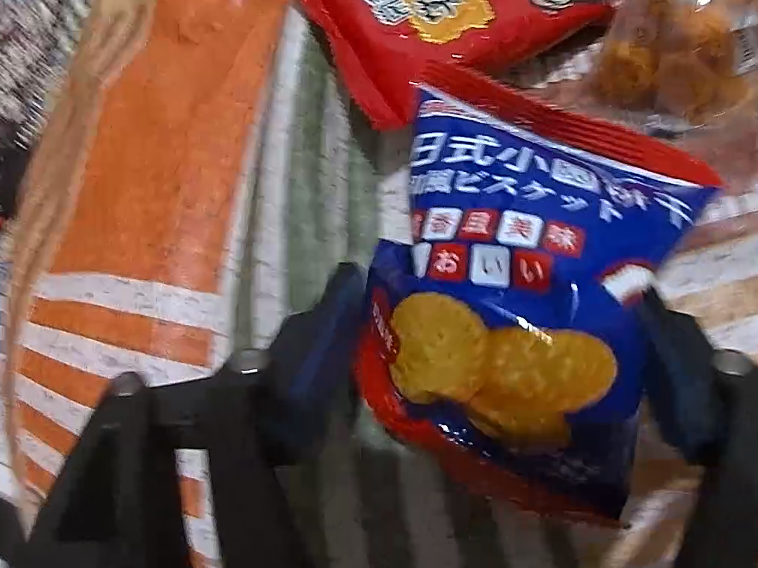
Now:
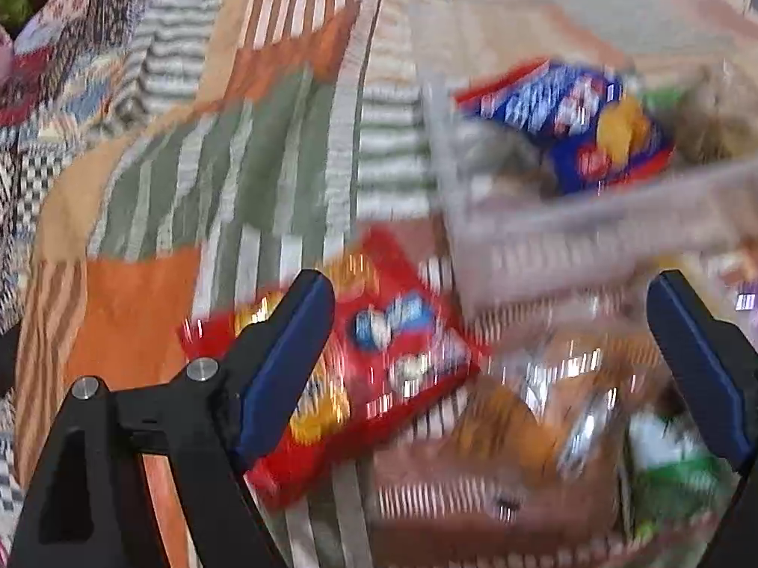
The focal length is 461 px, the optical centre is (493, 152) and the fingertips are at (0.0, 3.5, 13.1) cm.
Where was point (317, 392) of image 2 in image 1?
[453, 1]
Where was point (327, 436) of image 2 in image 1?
[466, 35]
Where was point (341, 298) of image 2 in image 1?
out of view
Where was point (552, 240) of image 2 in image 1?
out of view
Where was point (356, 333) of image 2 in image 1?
out of view
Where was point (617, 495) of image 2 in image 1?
out of view
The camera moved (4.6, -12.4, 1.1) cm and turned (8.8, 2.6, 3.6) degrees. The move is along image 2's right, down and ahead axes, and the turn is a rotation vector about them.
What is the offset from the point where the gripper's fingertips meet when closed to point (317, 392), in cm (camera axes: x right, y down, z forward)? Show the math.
Same point in image 1: (453, 1)
Lens distortion: too large to triangulate
Depth by eye ≈ 15.5 cm
Right of the camera ≈ -7.0 cm
Down from the camera ≈ 9.5 cm
Offset = (right, down, depth) - fingertips = (-7.0, 9.5, 15.5) - (0.0, 3.5, 13.1) = (-7.0, 6.0, 2.4) cm
Would the fingertips close on that exact spot? no
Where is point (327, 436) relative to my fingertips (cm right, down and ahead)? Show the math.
Same point in image 1: (466, 35)
Lens distortion: too large to triangulate
Depth by eye ≈ 14.5 cm
Right of the camera ≈ -6.4 cm
Down from the camera ≈ 11.0 cm
Offset = (right, down, depth) - fingertips = (-6.4, 11.0, 14.5) - (0.0, 3.5, 13.1) = (-6.4, 7.5, 1.4) cm
Would the fingertips close on that exact spot? no
